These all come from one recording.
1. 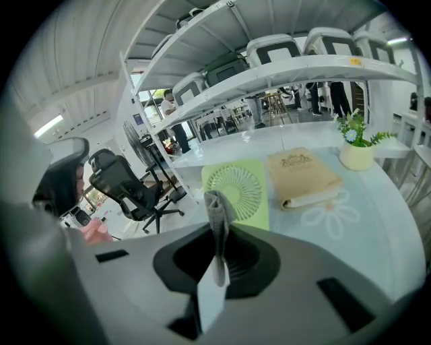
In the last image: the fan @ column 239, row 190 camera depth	7.4 inches
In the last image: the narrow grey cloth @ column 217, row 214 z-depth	3.4 inches
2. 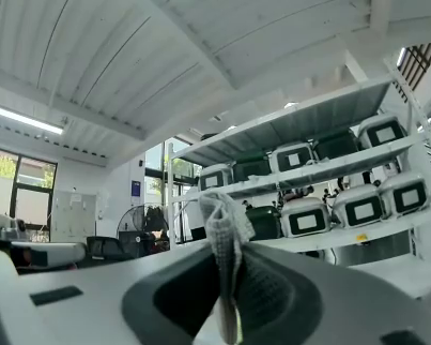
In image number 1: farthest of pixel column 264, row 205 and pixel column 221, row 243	pixel column 264, row 205
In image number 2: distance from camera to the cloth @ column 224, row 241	3.5 inches
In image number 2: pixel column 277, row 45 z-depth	57.8 inches
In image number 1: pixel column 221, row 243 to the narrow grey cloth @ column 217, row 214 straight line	1.3 inches
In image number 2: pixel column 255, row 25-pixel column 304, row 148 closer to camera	pixel column 304, row 148
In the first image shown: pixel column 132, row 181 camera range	31.4 inches
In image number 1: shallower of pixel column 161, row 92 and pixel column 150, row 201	pixel column 150, row 201
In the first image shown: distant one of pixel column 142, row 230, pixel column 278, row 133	pixel column 142, row 230
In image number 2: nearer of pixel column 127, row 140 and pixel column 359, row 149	pixel column 359, row 149
